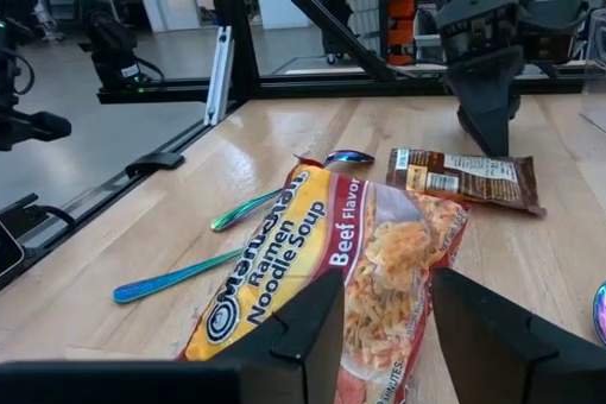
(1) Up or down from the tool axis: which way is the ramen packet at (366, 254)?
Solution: down
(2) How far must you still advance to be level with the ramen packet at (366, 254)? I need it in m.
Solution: 0.066
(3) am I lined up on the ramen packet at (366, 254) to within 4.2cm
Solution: Yes
